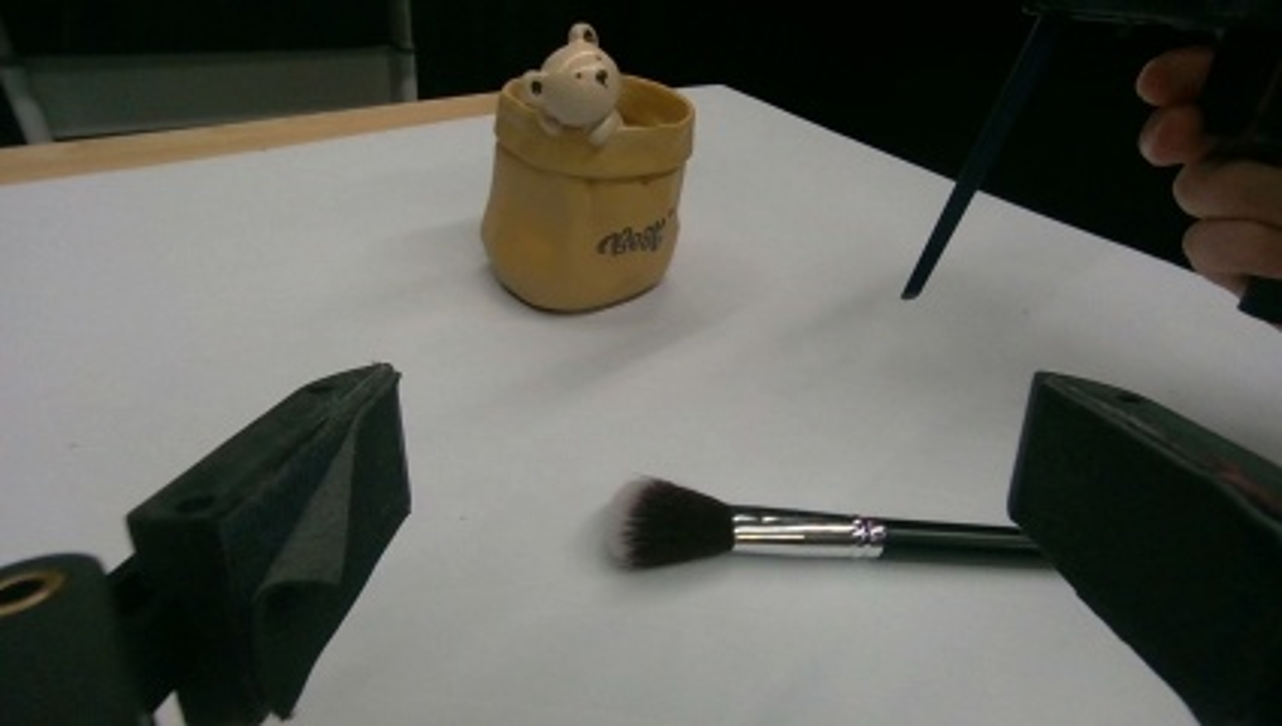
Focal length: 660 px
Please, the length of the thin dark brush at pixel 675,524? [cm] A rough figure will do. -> Best guess, 3 cm.
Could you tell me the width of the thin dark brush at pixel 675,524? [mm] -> It measures about 21 mm.
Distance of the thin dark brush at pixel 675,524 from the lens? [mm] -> Maybe 180 mm.
